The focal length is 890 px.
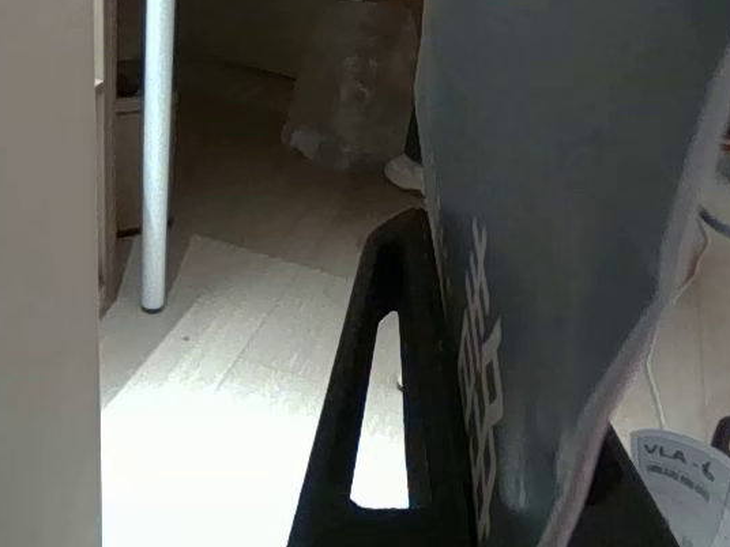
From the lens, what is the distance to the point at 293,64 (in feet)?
7.75

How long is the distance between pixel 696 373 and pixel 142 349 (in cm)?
99.2

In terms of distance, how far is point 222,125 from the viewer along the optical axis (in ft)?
6.85

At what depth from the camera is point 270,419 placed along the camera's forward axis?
1.37 meters

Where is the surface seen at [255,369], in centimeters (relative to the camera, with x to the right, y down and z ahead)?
(-18.0, 15.8, 145.4)

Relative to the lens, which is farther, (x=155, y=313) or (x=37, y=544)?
(x=155, y=313)

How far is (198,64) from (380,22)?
68.5 cm

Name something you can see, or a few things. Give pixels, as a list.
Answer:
- sign (574,116)

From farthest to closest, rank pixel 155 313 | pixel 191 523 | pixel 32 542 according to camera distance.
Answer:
1. pixel 155 313
2. pixel 191 523
3. pixel 32 542

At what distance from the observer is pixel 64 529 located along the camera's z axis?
23.29 inches

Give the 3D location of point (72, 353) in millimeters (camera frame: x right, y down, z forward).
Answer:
(-176, 48, 530)

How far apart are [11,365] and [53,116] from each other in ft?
0.47

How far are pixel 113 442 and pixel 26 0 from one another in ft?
3.18

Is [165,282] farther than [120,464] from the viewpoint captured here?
Yes

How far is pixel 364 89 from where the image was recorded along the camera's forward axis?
6.322 feet

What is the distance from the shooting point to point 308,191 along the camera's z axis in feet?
6.31

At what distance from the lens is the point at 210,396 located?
4.542 ft

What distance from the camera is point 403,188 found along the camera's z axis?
2.01m
